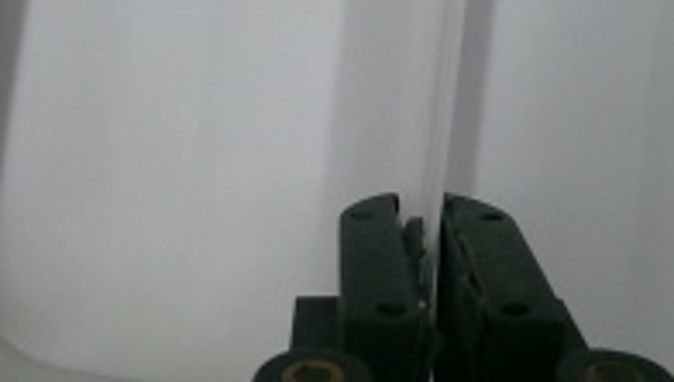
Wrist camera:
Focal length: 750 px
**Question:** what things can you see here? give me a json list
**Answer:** ["dark gripper fingers", "smooth whitish surface", "thin pale upright edge"]

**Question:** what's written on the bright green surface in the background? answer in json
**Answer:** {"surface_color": "whitish grey, not bright green", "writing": "none visible"}

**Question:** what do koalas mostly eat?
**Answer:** koalas mostly eat eucalyptus leaves.

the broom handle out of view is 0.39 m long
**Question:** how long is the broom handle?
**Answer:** 0.39 m

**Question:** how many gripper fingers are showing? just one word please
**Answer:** two

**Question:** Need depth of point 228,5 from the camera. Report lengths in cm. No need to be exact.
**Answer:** Approximately 19cm

